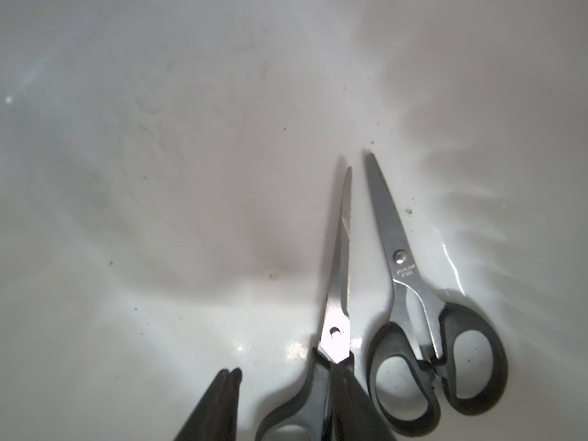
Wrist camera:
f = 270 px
Horizontal alignment with the dark blue scissors at (449,318) requires moving which way, left or right? right
Determine the vertical component, in the gripper camera image, of the dark blue scissors at (449,318)'s offset from the gripper's pointing line. up 5 mm
